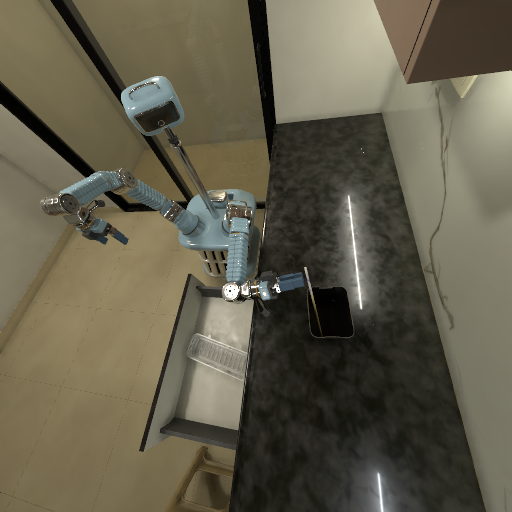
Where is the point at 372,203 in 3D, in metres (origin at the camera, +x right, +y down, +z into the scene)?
(0.513, -0.231, 0.902)

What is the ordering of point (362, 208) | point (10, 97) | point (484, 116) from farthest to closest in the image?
point (10, 97), point (362, 208), point (484, 116)

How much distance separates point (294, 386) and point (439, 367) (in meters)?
0.43

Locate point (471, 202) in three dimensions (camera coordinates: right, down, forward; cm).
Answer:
(56.6, -14.0, 53.8)

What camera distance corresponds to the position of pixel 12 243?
1.87 meters

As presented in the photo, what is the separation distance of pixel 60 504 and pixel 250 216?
2103 mm

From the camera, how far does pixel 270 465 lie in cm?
57.4

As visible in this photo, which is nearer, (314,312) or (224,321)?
(314,312)

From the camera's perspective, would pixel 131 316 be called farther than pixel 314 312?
Yes

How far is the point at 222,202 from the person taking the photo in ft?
4.56

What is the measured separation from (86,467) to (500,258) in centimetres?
229.6

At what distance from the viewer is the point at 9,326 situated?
1.86m

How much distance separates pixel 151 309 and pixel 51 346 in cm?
91.6

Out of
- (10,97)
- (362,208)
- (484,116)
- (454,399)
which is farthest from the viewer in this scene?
(10,97)

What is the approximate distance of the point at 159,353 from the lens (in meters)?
1.57

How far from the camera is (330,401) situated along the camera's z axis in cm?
61.5

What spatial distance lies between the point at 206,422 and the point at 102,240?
84.9 cm

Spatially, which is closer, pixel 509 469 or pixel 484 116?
pixel 509 469

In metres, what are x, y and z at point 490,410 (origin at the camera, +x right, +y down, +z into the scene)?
(0.539, 0.355, 0.471)

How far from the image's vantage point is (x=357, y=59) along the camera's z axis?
97.4 cm

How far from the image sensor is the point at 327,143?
1124 mm

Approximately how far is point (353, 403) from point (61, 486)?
196.1 centimetres

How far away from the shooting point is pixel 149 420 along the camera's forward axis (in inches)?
27.72
